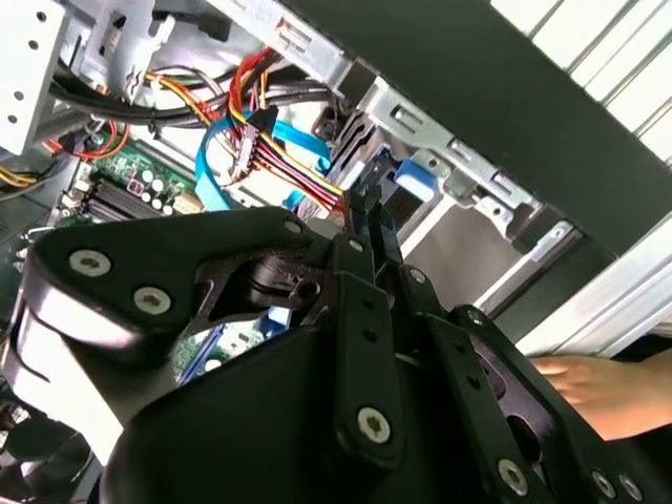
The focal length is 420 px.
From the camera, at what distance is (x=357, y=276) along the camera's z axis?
0.106 meters

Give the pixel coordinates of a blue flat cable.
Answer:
(203, 170)

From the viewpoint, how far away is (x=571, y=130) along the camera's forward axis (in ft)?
0.465

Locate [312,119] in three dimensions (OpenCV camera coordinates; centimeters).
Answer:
(-1.6, -9.5, 30.1)

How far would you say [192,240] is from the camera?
88 mm

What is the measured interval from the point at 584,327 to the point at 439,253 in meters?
0.221

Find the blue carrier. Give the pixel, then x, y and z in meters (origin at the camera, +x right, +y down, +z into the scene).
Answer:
[404, 179], at (0.027, -0.028, 0.163)

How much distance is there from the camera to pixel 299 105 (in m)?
0.298

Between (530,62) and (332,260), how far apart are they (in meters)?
0.092

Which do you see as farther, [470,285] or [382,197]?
[470,285]

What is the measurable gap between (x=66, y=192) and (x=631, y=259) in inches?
19.09

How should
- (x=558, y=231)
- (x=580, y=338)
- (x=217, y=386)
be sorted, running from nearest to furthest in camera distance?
(x=217, y=386) < (x=558, y=231) < (x=580, y=338)

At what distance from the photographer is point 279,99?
0.755 ft

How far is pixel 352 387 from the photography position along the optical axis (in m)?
0.068

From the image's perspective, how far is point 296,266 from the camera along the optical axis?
110 mm

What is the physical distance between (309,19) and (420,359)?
10.5cm

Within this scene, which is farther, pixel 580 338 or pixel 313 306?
pixel 580 338

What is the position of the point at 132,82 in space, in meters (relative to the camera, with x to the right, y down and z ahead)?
(-0.118, -0.098, 0.241)

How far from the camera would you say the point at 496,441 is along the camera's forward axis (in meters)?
0.072
